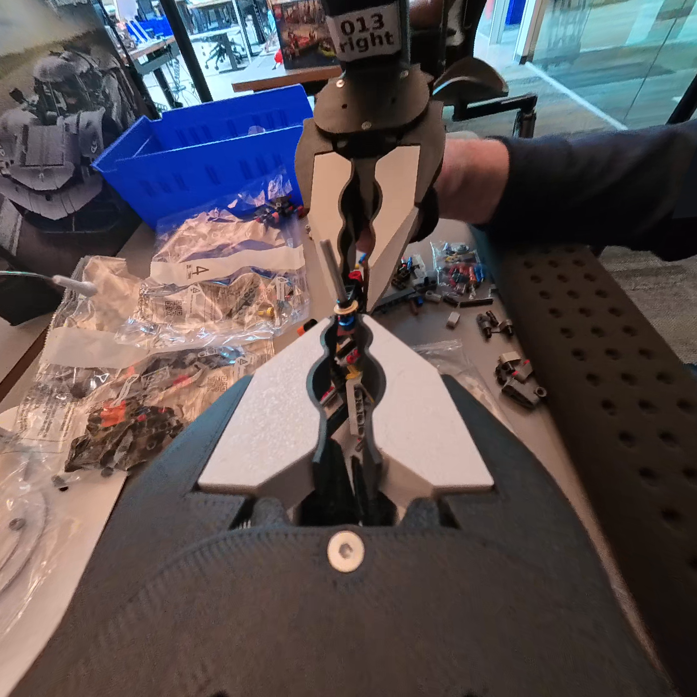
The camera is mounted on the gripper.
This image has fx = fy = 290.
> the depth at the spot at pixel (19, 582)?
Roughly 18.9 cm.
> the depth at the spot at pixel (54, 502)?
Roughly 21.8 cm.
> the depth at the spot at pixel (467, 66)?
Roughly 43.0 cm.
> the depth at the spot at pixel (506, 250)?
Roughly 30.1 cm.
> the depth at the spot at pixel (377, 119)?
Roughly 17.5 cm.
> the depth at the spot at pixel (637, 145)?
Roughly 24.0 cm.
